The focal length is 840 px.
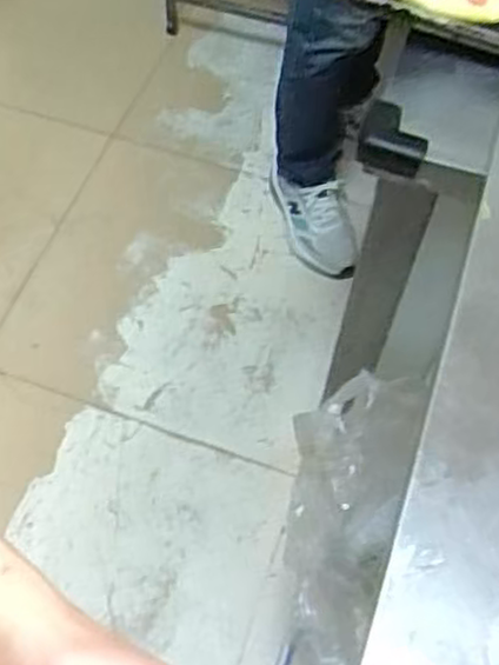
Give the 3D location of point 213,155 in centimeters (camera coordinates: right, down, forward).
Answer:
(-7.8, -37.7, 177.6)

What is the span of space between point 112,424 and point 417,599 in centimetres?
105.9

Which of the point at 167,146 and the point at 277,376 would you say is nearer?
the point at 277,376

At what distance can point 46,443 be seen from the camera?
1.41 m

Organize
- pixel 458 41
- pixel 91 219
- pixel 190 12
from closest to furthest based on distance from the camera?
1. pixel 458 41
2. pixel 91 219
3. pixel 190 12

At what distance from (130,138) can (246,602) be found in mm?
989

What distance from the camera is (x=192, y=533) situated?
1.33m

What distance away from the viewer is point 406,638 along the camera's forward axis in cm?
40.8

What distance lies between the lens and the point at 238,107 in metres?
1.86

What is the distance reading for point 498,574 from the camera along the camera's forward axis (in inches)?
16.94

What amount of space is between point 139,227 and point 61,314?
24.4 cm

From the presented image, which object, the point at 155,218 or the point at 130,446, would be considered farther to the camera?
the point at 155,218

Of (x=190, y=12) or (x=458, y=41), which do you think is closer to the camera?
(x=458, y=41)

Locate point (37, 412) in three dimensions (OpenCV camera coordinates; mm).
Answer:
(-366, 136, 1432)

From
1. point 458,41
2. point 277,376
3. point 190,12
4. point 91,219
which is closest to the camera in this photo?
point 458,41

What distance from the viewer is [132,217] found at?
64.38 inches

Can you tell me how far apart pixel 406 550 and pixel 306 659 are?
41.8 centimetres

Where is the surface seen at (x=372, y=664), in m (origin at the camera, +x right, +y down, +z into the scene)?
(0.055, 0.151, 0.398)

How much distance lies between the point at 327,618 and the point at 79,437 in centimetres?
72.4

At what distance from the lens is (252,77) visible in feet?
6.21

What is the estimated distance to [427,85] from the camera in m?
0.81

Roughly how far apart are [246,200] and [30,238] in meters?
0.43

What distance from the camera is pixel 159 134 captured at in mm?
1796
